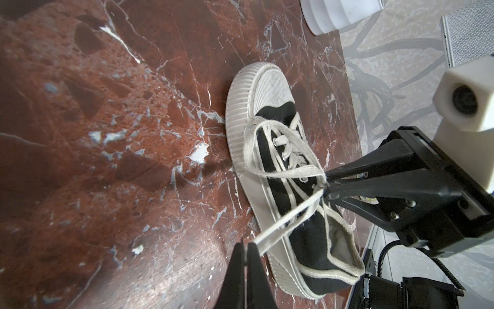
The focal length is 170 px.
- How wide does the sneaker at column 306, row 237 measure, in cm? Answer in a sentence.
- A gripper closing on the sneaker at column 306, row 237 needs an opening of about 7.5 cm.
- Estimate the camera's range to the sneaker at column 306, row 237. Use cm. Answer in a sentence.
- Seen from the camera, the sneaker at column 306, row 237 lies at a depth of 15.3 cm.
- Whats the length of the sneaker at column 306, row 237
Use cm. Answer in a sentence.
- The span of the sneaker at column 306, row 237 along its longest direction is 22.0 cm.
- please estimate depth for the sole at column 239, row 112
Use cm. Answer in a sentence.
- The estimated depth of the sole at column 239, row 112 from the camera is 16.0 cm.
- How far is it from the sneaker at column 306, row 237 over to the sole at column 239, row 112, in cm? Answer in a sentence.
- Measured point to point, the sneaker at column 306, row 237 and the sole at column 239, row 112 are 12.1 cm apart.
